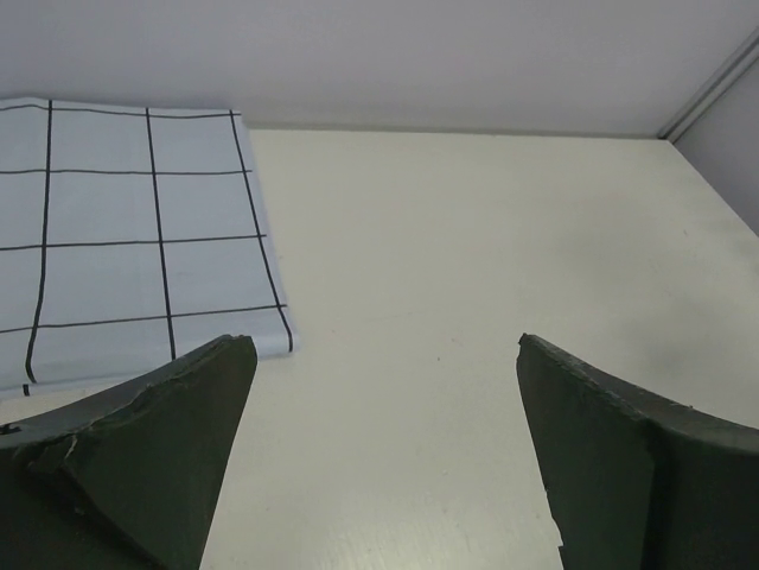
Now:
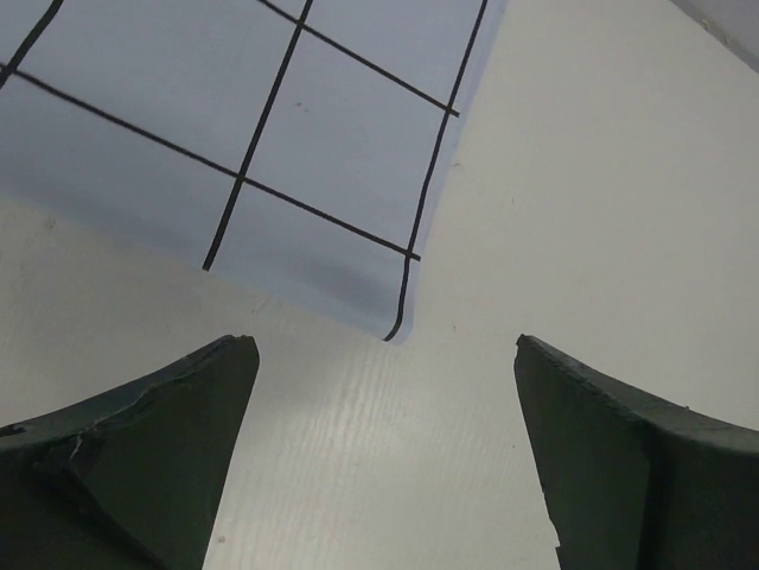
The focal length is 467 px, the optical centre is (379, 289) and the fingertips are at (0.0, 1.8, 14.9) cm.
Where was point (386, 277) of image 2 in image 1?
[272, 322]
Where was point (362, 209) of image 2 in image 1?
[241, 299]
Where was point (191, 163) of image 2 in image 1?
[139, 322]
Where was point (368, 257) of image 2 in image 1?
[258, 317]
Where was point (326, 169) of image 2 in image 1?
[212, 291]
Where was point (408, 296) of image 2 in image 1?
[290, 324]
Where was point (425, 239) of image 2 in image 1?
[283, 295]
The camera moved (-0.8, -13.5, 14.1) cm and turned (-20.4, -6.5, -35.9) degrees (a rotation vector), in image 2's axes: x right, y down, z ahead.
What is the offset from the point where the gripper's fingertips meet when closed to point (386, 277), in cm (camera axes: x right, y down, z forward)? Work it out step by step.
Same point in image 1: (272, 322)
Lens distortion: small
Without the rotation = (272, 322) rotated by (20.4, 6.5, 35.9) degrees = (372, 107)
Disparity in y = 107 - 277 = -170 px
Pixels from centre = 107 - 289 = -182 px
Depth = (focal length · move down - pixels from centre · move ahead) / disparity = (467 · (-13.5) - (-182) · 14.1) / (-170) = (-6304.5 - (-2566.2)) / (-170) = -3738.3 / (-170) = 22.0 cm
Right of the camera = (x - centre x) · depth / focal length = (386 - 379) · 22.0 / 467 = 0.3 cm
Down from the camera = (y - centre y) · depth / focal length = (277 - 289) · 22.0 / 467 = -0.6 cm
Offset = (right, down, depth) - fingertips = (0.3, -0.6, 22.0) - (0.0, 1.8, 14.9) = (0.3, -2.4, 7.1) cm
Between the fingers? no
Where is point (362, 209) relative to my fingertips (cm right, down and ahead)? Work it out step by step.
Same point in image 1: (241, 299)
Lens distortion: small
Without the rotation = (241, 299) rotated by (20.4, 6.5, 35.9) degrees = (359, 65)
Disparity in y = 65 - 209 = -144 px
Pixels from centre = 65 - 289 = -224 px
Depth = (focal length · move down - pixels from centre · move ahead) / disparity = (467 · (-13.5) - (-224) · 14.1) / (-144) = (-6304.5 - (-3158.4)) / (-144) = -3146.1 / (-144) = 21.8 cm
Right of the camera = (x - centre x) · depth / focal length = (362 - 379) · 21.8 / 467 = -0.8 cm
Down from the camera = (y - centre y) · depth / focal length = (209 - 289) · 21.8 / 467 = -3.7 cm
Offset = (right, down, depth) - fingertips = (-0.8, -3.7, 21.8) - (0.0, 1.8, 14.9) = (-0.8, -5.5, 6.9) cm
Between the fingers? no
